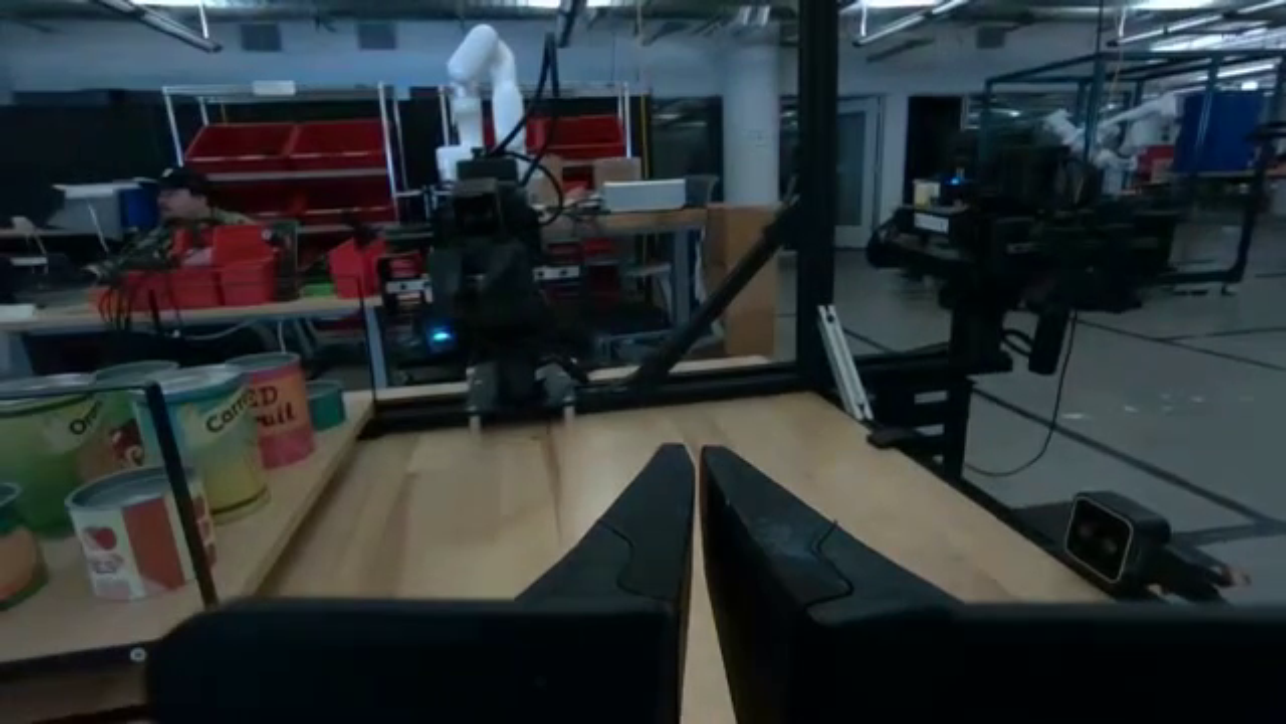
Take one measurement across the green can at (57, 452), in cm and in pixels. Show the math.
Real size: about 10.8 cm
Endpoints: (57, 377), (57, 535)
Size in the image = 535 - 377 = 158 px
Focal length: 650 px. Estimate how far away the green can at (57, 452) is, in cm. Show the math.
Depth = focal length * real size / size in the image = 650 * 10.8 / 158 = 44.4 cm
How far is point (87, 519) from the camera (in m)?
0.353
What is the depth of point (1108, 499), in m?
0.417
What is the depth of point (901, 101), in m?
5.137
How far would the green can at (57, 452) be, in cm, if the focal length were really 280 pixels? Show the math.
Depth = focal length * real size / size in the image = 280 * 10.8 / 158 = 19.1 cm
